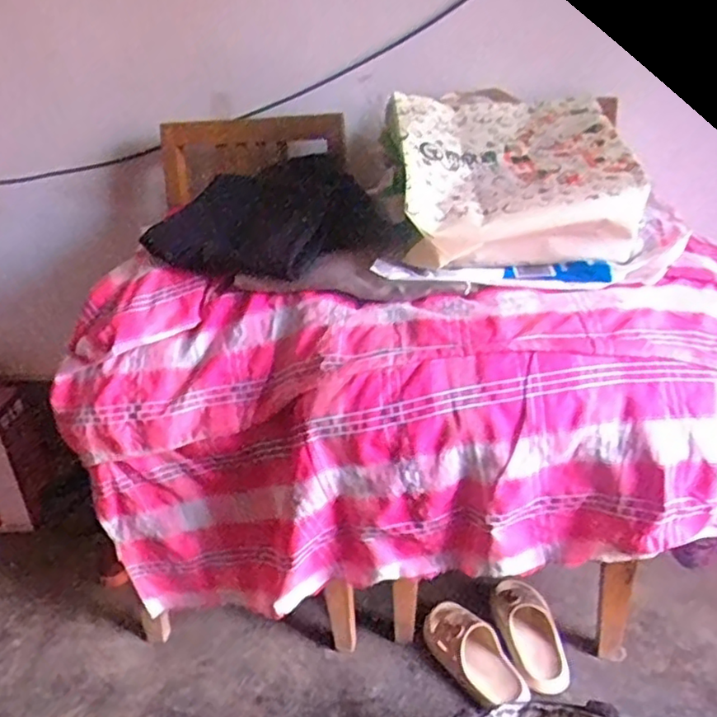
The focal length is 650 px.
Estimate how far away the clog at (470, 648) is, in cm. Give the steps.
Edges: (437, 604), (525, 701)
Physical size ~ 22.4 cm
Size in pixels = sqrt((525 - 437)**2 + (701 - 604)**2) = 131 px
Distance = focal length * physical size / size in pixels = 650 * 22.4 / 131 = 111.1 cm
